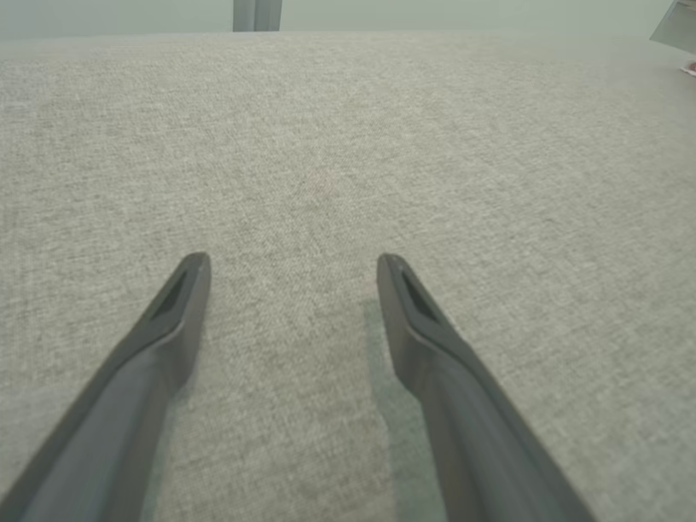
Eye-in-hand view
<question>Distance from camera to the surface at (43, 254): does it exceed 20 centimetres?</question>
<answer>No</answer>
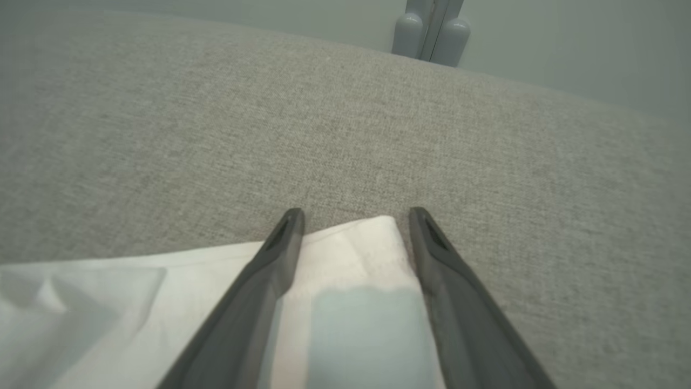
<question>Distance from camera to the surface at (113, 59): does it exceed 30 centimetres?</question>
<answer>No</answer>
